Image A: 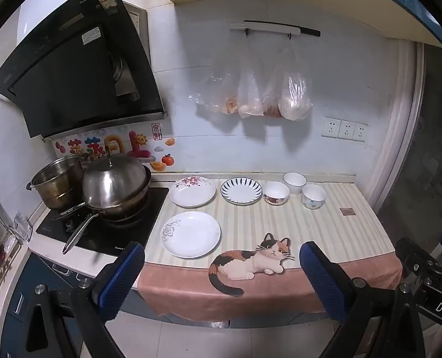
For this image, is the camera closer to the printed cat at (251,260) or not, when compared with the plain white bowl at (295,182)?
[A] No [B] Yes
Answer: B
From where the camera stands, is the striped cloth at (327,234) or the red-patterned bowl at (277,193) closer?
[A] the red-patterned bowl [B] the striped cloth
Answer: B
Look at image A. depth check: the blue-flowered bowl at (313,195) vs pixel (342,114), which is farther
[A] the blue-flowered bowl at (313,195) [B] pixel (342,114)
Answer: A
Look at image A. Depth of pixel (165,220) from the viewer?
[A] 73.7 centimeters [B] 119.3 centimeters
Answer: A
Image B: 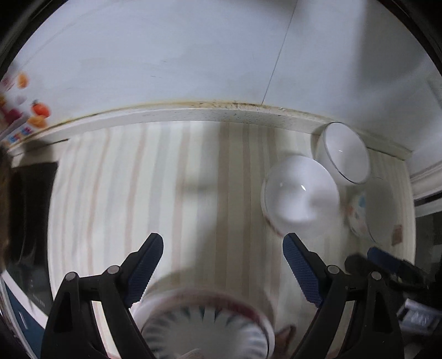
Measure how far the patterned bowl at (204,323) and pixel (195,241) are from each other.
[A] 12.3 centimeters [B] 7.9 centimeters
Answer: A
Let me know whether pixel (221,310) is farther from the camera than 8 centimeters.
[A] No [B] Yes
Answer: B
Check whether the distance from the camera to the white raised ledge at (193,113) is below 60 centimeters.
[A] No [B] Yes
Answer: B
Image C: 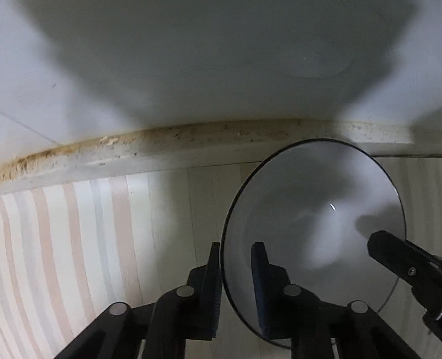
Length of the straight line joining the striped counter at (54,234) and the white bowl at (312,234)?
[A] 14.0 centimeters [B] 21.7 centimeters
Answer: B
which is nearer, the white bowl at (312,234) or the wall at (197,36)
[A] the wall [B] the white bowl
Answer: A
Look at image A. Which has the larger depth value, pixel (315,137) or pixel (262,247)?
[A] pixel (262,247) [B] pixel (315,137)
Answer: B
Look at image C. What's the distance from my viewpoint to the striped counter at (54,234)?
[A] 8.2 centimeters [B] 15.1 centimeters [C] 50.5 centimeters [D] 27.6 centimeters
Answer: B
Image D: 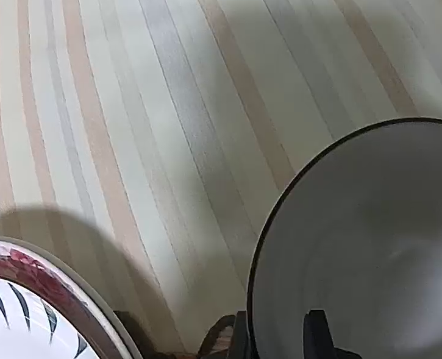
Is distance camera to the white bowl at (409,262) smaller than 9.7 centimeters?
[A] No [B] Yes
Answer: A
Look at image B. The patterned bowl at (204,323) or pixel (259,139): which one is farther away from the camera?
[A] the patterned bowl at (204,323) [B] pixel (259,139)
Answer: B
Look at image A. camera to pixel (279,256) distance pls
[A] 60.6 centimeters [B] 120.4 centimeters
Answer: A
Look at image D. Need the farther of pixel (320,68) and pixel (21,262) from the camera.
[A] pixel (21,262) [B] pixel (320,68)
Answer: B
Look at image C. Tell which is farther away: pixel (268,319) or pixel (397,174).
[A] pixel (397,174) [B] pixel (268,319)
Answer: A
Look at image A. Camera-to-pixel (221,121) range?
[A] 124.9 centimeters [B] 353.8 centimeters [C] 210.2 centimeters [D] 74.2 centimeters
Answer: D
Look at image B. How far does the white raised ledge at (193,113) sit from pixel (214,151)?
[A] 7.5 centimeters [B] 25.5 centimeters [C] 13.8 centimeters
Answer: A
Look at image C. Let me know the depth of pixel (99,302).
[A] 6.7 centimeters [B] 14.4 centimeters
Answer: B
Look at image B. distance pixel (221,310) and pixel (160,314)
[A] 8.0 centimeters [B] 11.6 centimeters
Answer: A
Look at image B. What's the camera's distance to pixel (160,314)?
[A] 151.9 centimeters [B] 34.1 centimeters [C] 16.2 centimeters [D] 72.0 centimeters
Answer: C
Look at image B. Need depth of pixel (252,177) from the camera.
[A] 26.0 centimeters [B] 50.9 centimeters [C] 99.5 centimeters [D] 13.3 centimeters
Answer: A
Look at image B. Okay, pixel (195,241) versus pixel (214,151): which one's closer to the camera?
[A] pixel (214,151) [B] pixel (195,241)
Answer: B
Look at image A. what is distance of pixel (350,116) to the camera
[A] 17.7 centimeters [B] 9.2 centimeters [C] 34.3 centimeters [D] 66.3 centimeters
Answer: D
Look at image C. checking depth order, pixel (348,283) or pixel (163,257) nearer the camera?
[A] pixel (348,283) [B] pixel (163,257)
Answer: A
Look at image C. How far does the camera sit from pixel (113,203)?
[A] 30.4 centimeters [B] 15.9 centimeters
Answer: B
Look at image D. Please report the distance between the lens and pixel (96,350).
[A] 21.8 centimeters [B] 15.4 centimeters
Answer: B
